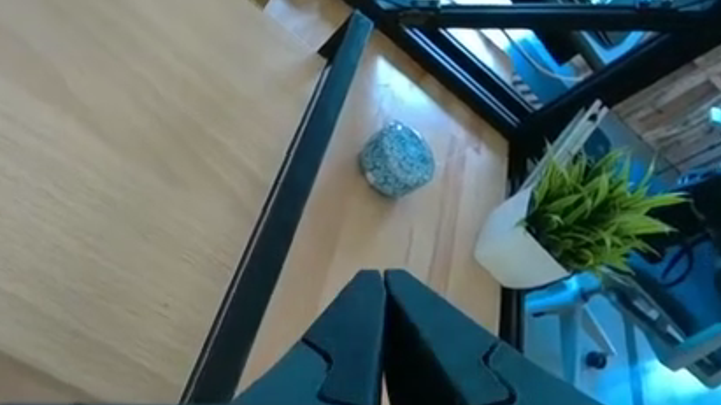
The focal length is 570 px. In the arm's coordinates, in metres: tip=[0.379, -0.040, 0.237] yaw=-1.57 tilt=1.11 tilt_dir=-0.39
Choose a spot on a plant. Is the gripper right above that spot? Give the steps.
Plant: at (585, 202)
Where the gripper would land: (222, 379)
Error right in the picture ≈ 0.327 m
Error up in the picture ≈ 0.219 m
Picture right, in the arm's axes = (cos(yaw), sin(yaw)) = (cos(-1.57), sin(-1.57)) = (0.001, -1.000)
Picture up, in the arm's axes = (-sin(yaw), cos(yaw)) = (1.000, 0.001)
Move = error right × picture right + error up × picture up = 0.327 × (0.001, -1.000) + 0.219 × (1.000, 0.001) = (0.219, -0.327) m
New position = tip + move = (0.379, -0.040) + (0.219, -0.327) = (0.598, -0.367) m
Distance to move = √(0.219² + (-0.327)²) = 0.394 m
Lined up (within 0.02 m)? 0.394 ≥ 0.02, so no
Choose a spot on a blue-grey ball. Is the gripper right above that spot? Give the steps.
Blue-grey ball: at (397, 160)
Where the gripper would land: (222, 379)
Error right in the picture ≈ 0.203 m
Error up in the picture ≈ 0.258 m
Picture right, in the arm's axes = (cos(yaw), sin(yaw)) = (cos(-1.57), sin(-1.57)) = (0.001, -1.000)
Picture up, in the arm's axes = (-sin(yaw), cos(yaw)) = (1.000, 0.001)
Move = error right × picture right + error up × picture up = 0.203 × (0.001, -1.000) + 0.258 × (1.000, 0.001) = (0.258, -0.203) m
New position = tip + move = (0.379, -0.040) + (0.258, -0.203) = (0.637, -0.243) m
Distance to move = √(0.258² + (-0.203)²) = 0.328 m
Lined up (within 0.02 m)? 0.328 ≥ 0.02, so no
